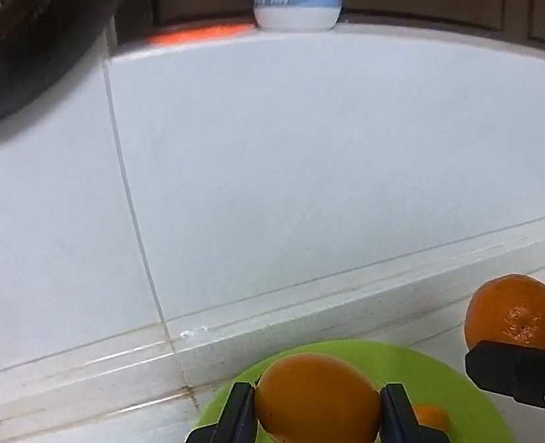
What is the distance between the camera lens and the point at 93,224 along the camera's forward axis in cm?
23.5

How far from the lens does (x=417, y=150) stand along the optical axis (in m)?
0.293

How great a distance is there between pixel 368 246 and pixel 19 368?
294 mm

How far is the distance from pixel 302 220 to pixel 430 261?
0.140 m

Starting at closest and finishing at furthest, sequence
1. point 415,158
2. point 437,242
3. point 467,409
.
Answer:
1. point 467,409
2. point 415,158
3. point 437,242

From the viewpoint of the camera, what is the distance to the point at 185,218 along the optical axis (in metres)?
0.256

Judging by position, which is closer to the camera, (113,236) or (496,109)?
(113,236)

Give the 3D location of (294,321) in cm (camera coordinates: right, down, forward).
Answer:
(1.7, 7.8, 30.8)

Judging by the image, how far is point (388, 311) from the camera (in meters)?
0.338

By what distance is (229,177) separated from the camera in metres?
0.255

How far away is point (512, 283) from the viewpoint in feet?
0.432

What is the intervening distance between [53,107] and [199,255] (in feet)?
0.450

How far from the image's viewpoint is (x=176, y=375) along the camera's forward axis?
11.42 inches

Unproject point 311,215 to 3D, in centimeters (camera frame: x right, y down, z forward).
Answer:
(2.7, -0.4, 28.8)

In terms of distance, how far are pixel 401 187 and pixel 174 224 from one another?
171mm

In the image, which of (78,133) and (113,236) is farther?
(113,236)

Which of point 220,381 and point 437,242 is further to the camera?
point 437,242

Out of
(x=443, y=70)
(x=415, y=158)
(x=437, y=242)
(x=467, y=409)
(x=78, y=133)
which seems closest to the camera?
(x=78, y=133)

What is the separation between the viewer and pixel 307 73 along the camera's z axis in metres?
0.241

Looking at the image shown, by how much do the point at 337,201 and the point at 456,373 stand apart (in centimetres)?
15.7

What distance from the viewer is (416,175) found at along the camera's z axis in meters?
0.304

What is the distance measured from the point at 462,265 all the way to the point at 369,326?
11.0cm

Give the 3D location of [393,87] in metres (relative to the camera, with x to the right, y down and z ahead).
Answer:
(0.081, -0.096, 0.264)
